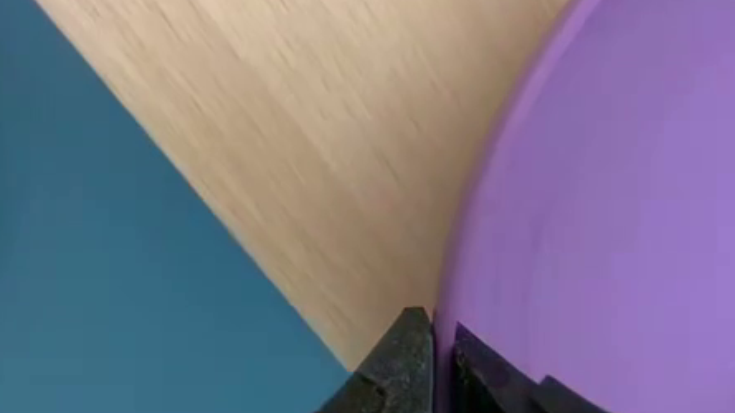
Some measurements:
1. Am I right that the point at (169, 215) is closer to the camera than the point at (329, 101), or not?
No.
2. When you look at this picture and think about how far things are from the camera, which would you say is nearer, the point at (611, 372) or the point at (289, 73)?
The point at (289, 73).
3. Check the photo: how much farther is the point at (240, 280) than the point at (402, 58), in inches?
Looks like 5.6 in.
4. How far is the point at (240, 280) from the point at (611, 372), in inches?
About 6.8 in.
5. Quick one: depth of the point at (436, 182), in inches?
The point at (436, 182) sits about 4.7 in away.
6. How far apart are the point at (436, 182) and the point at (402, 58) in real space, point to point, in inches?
They're about 1.1 in apart.
